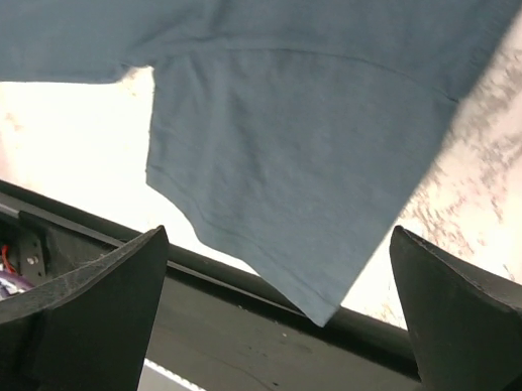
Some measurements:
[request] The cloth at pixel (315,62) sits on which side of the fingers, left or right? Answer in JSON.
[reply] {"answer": "right"}
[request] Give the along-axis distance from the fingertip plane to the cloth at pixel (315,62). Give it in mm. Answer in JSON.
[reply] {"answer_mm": 135}
